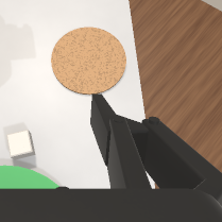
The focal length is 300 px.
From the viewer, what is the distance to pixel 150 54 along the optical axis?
1.450ft

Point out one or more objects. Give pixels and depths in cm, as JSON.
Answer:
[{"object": "cube", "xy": [20, 145], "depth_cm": 36.0}, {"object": "coaster", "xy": [88, 61], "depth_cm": 42.4}]

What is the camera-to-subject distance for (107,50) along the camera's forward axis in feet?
1.414

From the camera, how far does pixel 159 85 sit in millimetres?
430

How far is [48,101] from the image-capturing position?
407mm
